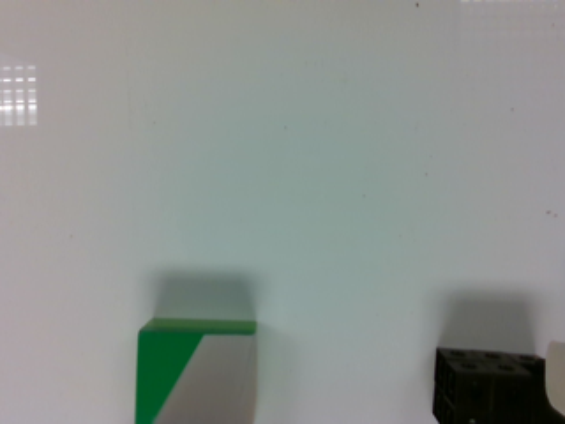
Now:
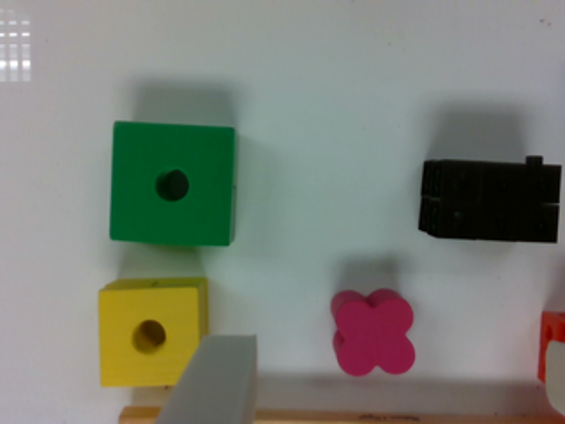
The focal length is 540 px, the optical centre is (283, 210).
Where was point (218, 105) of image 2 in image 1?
[236, 294]
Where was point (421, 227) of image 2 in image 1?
[435, 413]
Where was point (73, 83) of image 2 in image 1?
[96, 277]
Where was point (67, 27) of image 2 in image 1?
[91, 223]
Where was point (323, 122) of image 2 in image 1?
[338, 310]
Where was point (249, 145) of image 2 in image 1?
[267, 332]
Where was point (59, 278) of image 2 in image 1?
out of view
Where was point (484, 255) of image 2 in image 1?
out of view
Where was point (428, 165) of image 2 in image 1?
[440, 354]
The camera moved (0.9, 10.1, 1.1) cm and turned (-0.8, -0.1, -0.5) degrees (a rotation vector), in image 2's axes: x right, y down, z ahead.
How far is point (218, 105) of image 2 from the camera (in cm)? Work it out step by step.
Same point in image 1: (236, 294)
Lens distortion: small
Corrected for the turn = (236, 294) rotated by (0.8, 0.1, 0.5) degrees = (236, 286)
Parallax in y = 286 - 105 = 181 px
Pixels from centre = 286 - 210 = 76 px
Depth = (focal length × move down - pixels from centre × move ahead) / parallax = (540 × 10.1 - 76 × 1.1) / 181 = (5454 - 83.6) / 181 = 5370.4 / 181 = 29.7 cm
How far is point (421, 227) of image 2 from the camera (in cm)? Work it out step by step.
Same point in image 1: (435, 413)
Lens distortion: small
Corrected for the turn = (435, 413) rotated by (0.8, 0.1, 0.5) degrees = (433, 406)
Parallax in y = 406 - 227 = 179 px
Pixels from centre = 406 - 210 = 196 px
Depth = (focal length × move down - pixels from centre × move ahead) / parallax = (540 × 10.1 - 196 × 1.1) / 179 = (5454 - 215.6) / 179 = 5238.4 / 179 = 29.3 cm
